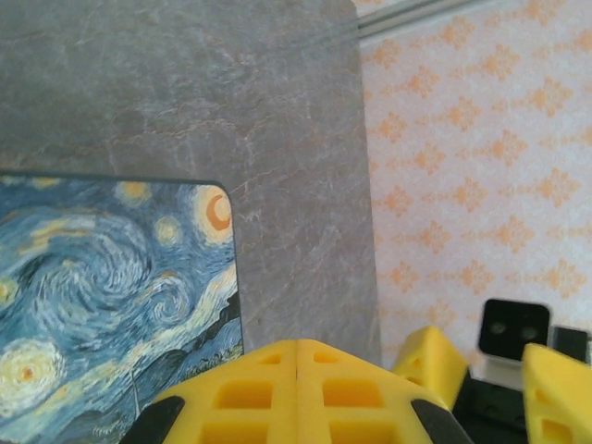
Which one is less deep in the scene, the spot at pixel (243, 74) or the box lid seen at (111, 296)? The box lid seen at (111, 296)
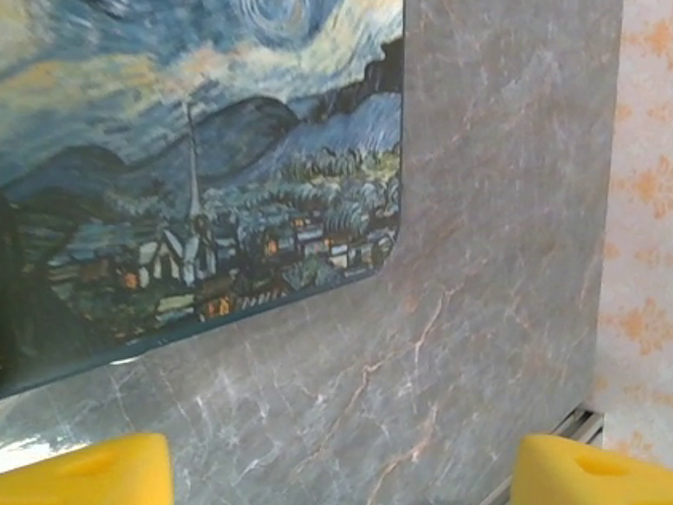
Which one is less deep in the scene, the painted lid seen at (69, 85) or the spot at pixel (390, 170)? The painted lid seen at (69, 85)
